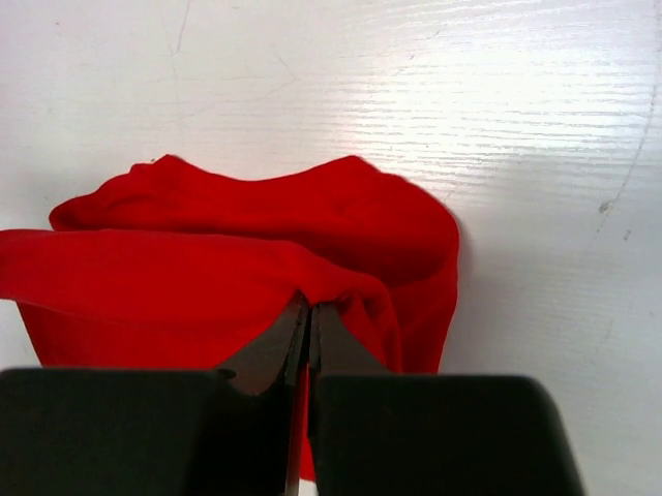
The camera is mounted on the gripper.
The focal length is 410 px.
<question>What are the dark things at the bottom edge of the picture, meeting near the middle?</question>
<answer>The gripper's jaws</answer>
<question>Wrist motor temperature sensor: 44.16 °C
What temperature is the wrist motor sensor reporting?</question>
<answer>The wrist motor sensor is reporting 44.16 °C.</answer>
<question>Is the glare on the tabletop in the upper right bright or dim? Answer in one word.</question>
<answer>Bright</answer>
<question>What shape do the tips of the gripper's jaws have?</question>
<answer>Tapered to a narrow point</answer>
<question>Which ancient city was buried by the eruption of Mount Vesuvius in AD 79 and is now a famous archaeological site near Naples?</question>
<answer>The city was Pompeii.</answer>
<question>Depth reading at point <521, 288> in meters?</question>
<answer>0.197 metres</answer>
